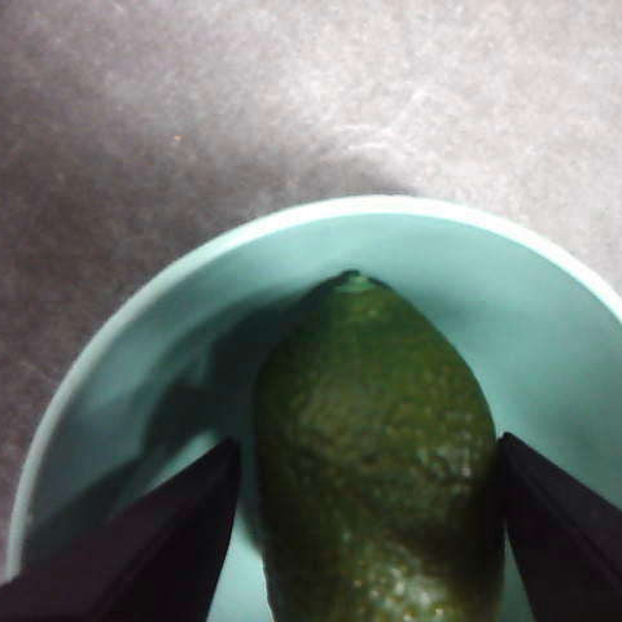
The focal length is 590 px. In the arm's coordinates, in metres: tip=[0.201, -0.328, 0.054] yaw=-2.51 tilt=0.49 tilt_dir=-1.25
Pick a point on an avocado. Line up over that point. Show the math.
Avocado: at (375, 426)
Where the gripper would land: (376, 453)
Gap right in the picture ~ -0.004 m
Gap up in the picture ~ 0.008 m
Picture right, in the arm's axes = (cos(yaw), sin(yaw)) = (cos(-2.51), sin(-2.51)) = (-0.807, -0.590)
Picture up, in the arm's axes = (-sin(yaw), cos(yaw)) = (0.590, -0.807)
Move = gap right * picture right + gap up * picture up = -0.004 * (-0.807, -0.590) + 0.008 * (0.590, -0.807) = (0.008, -0.004) m
Goal = tip + move = (0.201, -0.328) + (0.008, -0.004) = (0.209, -0.332) m
Distance to move = sqrt(0.008**2 + (-0.004)**2) = 0.009 m
Lined up before the move (within 0.02 m)? 0.009 < 0.02, so yes
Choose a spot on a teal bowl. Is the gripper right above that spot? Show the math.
Teal bowl: at (573, 375)
Where the gripper would land: (376, 453)
Gap right in the picture ~ 0.044 m
Gap up in the picture ~ 0.016 m
Picture right, in the arm's axes = (cos(yaw), sin(yaw)) = (cos(-2.51), sin(-2.51)) = (-0.807, -0.590)
Picture up, in the arm's axes = (-sin(yaw), cos(yaw)) = (0.590, -0.807)
Move = gap right * picture right + gap up * picture up = 0.044 * (-0.807, -0.590) + 0.016 * (0.590, -0.807) = (-0.026, -0.039) m
Goal = tip + move = (0.201, -0.328) + (-0.026, -0.039) = (0.175, -0.367) m
Distance to move = sqrt((-0.026)**2 + (-0.039)**2) = 0.047 m
Lined up (within 0.02 m)? 0.047 >= 0.02, so no
